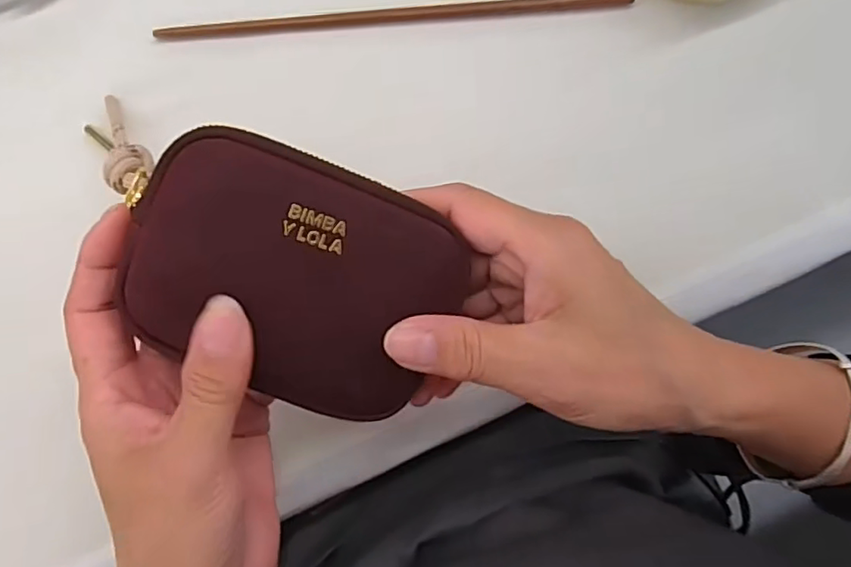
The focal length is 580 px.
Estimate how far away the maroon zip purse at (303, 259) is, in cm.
20.6
